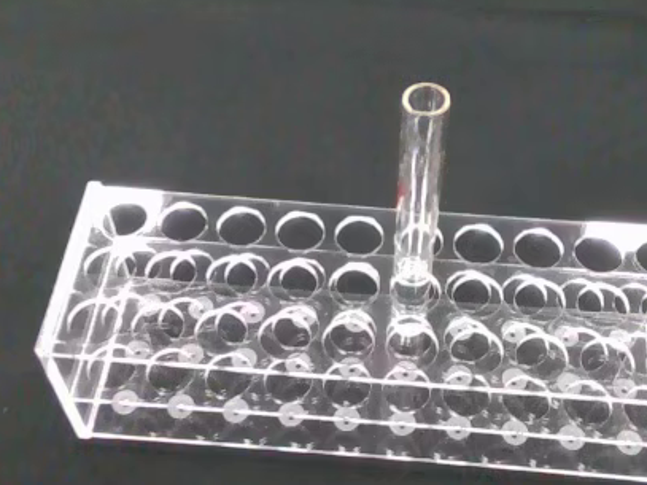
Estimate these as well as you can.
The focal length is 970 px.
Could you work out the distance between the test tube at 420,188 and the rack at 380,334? 6.9 centimetres
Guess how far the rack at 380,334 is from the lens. 38.5 centimetres
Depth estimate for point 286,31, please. 56.6 centimetres
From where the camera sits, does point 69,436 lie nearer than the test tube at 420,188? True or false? False
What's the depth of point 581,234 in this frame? 38.5 centimetres
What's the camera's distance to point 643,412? 37.7 centimetres
